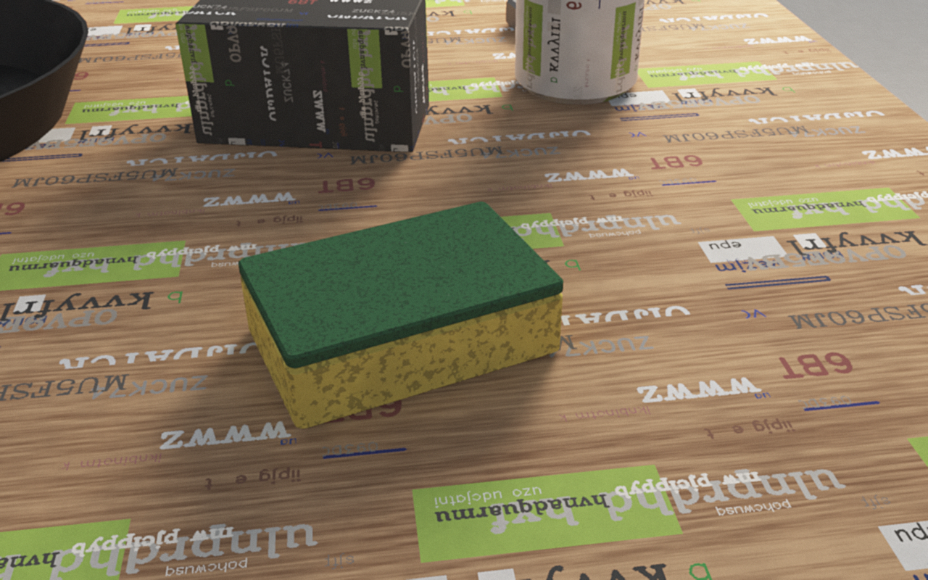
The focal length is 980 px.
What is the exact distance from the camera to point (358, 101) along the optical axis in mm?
541

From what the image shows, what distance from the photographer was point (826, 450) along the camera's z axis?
1.160 ft

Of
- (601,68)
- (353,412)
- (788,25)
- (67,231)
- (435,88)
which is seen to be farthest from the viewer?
(788,25)

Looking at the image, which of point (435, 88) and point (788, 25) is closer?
point (435, 88)

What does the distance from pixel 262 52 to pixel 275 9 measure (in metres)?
0.03

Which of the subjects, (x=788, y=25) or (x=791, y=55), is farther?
(x=788, y=25)

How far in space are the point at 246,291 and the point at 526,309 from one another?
0.11 meters

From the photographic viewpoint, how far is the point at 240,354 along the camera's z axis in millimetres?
404

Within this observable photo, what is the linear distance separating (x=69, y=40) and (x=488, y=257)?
37.3 cm

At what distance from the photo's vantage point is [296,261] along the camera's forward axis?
0.40 m

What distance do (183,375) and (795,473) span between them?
9.30 inches

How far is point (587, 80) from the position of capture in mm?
594

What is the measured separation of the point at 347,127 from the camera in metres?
0.55

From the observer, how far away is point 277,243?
1.559 ft

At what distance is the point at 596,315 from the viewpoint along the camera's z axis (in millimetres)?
424

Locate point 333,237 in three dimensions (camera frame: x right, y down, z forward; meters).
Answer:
(-0.055, -0.022, 0.411)

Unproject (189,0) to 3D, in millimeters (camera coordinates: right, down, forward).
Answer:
(-220, -233, 786)
